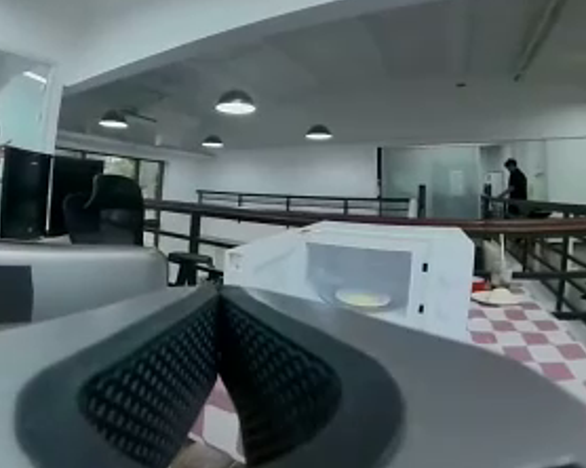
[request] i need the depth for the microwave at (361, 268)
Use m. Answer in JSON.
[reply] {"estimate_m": 1.09}
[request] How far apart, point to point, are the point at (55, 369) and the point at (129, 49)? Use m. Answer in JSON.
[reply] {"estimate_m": 2.93}
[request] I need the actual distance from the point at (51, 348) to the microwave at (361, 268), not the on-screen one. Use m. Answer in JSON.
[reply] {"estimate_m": 1.06}
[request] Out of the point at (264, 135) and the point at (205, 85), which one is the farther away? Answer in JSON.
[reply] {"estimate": "point at (264, 135)"}
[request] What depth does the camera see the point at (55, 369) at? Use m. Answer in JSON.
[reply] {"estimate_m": 0.06}
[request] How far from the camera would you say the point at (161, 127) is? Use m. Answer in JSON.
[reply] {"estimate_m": 5.26}
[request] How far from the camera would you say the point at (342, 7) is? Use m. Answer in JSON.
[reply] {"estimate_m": 1.48}
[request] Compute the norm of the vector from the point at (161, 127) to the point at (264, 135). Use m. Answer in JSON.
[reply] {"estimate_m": 1.96}
